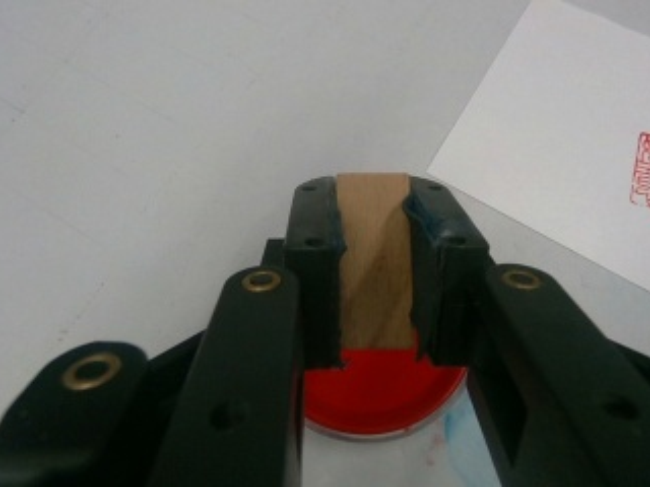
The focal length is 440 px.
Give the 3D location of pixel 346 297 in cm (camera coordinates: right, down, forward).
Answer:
(0.5, 1.2, 10.0)

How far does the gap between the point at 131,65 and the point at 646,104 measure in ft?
0.74

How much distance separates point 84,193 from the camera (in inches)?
7.39

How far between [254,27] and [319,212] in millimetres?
147

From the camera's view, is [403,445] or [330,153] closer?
[403,445]

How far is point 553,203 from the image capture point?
16.8 centimetres

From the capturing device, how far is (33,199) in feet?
0.62

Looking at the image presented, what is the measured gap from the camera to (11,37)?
214 mm

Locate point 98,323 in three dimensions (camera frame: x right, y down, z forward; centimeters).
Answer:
(-8.6, 3.1, 17.2)

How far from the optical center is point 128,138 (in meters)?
0.19

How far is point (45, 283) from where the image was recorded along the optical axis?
0.585 feet

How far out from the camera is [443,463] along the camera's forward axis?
14.8 centimetres

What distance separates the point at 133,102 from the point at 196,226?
0.07 metres

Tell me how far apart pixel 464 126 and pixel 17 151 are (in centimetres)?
19.2

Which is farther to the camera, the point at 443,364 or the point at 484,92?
the point at 484,92

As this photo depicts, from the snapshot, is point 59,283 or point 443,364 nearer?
point 443,364

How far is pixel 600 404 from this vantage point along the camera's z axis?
0.169 ft

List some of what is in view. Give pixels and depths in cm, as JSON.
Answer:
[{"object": "wooden stamp block", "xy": [374, 260], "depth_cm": 10.0}]
